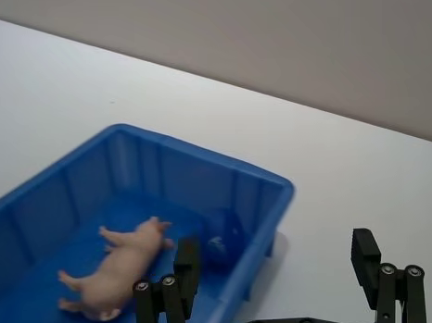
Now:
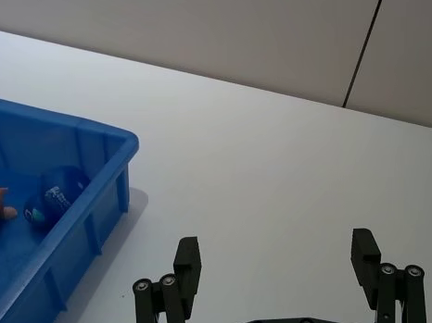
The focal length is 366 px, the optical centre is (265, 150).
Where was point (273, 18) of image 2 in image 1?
[415, 60]
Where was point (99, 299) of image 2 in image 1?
out of view
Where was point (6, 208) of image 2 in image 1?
[166, 240]
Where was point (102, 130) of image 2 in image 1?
[260, 175]
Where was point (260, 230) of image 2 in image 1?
hidden
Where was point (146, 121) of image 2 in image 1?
[282, 159]
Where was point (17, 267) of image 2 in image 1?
hidden
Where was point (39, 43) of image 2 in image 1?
[182, 75]
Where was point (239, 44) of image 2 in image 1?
[374, 84]
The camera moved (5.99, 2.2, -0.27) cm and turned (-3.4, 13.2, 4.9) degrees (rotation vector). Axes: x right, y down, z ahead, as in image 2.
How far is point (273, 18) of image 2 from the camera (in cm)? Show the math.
Same point in image 1: (415, 60)
Lens distortion: small
Corrected for the turn = (415, 60) rotated by (3.4, -13.2, -4.9) degrees = (317, 34)
Disparity in x = 317 - 273 = 44 px
Pixels from centre = 317 - 265 = 52 px
Depth = (focal length · move right - pixels from centre · move ahead) / disparity = (366 · 5.99 - 52 · (-0.27)) / 44 = (2192.34 - (-14.04)) / 44 = 2206.38 / 44 = 50.1 cm
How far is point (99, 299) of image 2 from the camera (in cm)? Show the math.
Same point in image 1: out of view, so can't triangulate
Depth by eye ≈ 26.0 cm
